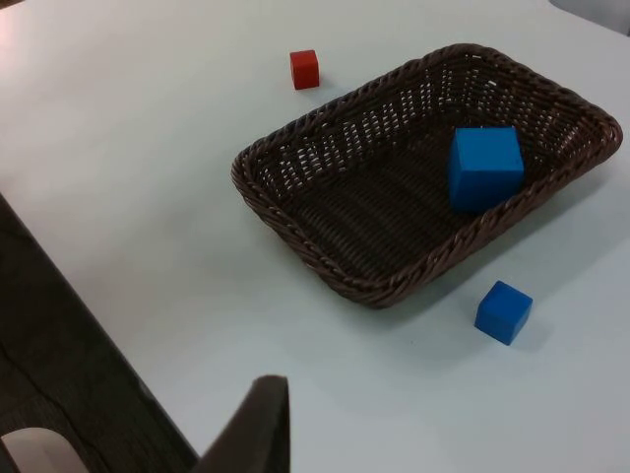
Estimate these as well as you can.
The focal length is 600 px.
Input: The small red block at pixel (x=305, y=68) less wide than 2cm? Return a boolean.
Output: false
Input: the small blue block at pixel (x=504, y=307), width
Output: 3.2cm
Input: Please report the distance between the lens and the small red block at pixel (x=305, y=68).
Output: 66.2cm
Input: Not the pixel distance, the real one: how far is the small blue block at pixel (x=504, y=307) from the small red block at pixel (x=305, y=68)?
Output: 36.3cm
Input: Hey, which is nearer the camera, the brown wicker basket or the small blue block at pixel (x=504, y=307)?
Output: the small blue block
